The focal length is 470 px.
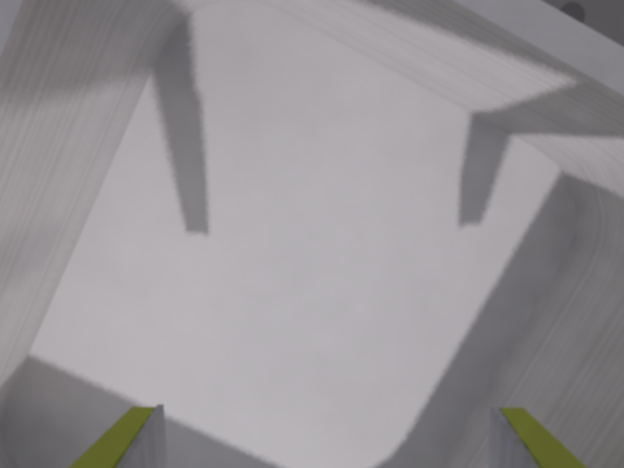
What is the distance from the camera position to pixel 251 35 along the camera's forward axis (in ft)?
0.53

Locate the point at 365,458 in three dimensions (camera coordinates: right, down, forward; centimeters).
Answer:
(2.2, 9.0, 18.9)

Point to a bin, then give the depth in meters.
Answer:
(311,229), 0.174 meters

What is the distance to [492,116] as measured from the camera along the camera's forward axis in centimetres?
15.7

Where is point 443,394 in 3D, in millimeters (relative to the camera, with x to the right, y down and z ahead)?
(52, 63, 184)

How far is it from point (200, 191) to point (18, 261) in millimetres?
61

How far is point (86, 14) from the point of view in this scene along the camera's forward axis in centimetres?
11.3

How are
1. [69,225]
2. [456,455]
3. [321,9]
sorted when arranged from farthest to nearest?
[456,455]
[69,225]
[321,9]

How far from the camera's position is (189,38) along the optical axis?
0.16m

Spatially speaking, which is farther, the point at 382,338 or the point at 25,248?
the point at 382,338

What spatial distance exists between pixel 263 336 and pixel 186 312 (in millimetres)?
30

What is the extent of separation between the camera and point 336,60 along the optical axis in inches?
6.46

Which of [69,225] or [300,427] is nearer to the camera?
[69,225]

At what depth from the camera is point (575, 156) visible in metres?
0.15

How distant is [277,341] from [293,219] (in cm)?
4.8

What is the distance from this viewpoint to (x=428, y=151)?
0.555 ft

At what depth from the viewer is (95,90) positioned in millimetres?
134

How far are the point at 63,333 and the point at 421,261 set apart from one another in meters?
0.14
